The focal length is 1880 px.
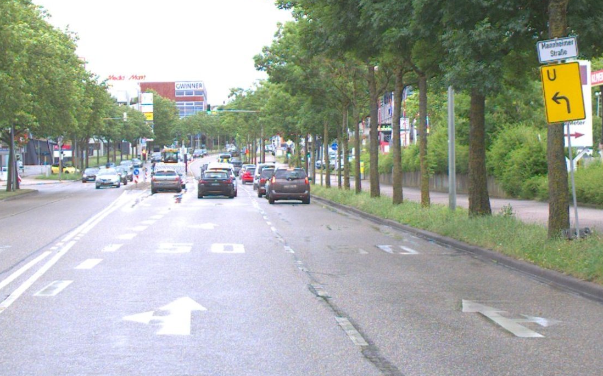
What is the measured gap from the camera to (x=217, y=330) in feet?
58.4

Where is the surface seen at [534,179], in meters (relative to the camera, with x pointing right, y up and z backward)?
(8.70, 0.31, -70.52)

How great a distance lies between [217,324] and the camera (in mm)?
18459

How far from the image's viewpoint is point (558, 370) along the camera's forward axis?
14.5 meters

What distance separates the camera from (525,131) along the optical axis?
73.9 meters

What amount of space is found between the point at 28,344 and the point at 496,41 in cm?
2231

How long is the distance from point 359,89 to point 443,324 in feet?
189

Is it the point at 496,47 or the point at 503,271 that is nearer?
the point at 503,271

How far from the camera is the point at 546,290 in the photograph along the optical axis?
80.2 ft

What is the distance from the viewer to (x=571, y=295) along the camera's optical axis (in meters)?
23.6

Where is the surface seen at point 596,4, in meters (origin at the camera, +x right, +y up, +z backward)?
(5.69, 3.53, -36.48)

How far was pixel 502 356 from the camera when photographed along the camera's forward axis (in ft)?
51.3

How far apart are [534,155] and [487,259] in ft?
131

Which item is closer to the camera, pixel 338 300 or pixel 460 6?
pixel 338 300

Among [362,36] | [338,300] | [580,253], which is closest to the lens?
[338,300]

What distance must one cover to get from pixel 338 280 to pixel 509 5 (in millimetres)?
13109

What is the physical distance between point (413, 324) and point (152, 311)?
9.48ft

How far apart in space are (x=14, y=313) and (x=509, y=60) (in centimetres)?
1965

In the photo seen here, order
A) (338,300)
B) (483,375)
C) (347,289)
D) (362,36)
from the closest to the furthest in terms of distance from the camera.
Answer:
1. (483,375)
2. (338,300)
3. (347,289)
4. (362,36)

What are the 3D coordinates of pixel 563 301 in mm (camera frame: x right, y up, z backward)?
(3074, -1327, -22195)

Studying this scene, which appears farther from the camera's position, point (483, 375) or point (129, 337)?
point (129, 337)

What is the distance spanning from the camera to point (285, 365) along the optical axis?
581 inches

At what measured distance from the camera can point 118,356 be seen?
601 inches
